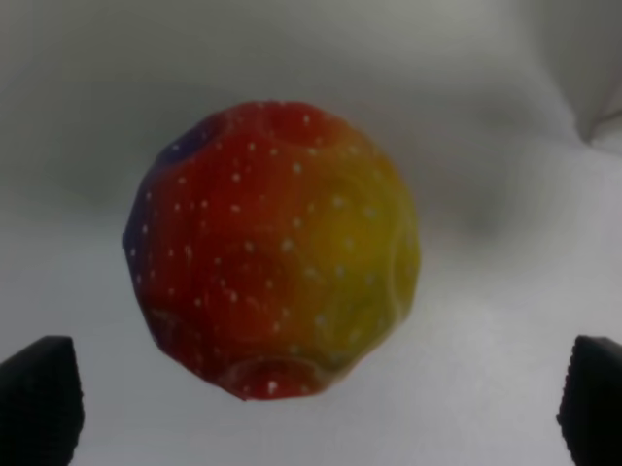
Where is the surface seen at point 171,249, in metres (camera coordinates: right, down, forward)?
(-0.026, 0.003, 0.109)

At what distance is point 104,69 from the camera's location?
155mm

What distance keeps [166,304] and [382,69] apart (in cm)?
8.3

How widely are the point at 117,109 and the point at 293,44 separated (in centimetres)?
4.9

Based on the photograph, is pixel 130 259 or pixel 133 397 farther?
pixel 133 397

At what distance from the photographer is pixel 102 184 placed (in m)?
0.16

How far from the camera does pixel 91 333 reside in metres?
0.17

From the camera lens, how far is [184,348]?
0.374ft

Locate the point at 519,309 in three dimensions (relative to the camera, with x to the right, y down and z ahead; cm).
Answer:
(5.6, 2.0, 16.1)

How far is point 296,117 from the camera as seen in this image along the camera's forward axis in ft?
0.38

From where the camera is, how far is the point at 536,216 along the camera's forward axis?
6.15 inches

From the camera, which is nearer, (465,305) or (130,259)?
(130,259)

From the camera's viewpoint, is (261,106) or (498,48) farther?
(498,48)

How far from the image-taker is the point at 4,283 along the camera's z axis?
0.546ft

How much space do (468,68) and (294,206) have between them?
0.236ft

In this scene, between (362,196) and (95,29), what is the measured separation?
90 mm

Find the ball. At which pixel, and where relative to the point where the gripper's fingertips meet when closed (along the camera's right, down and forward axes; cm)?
(271, 248), offset (-1.0, -2.7, -1.6)

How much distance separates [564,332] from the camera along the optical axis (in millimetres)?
161
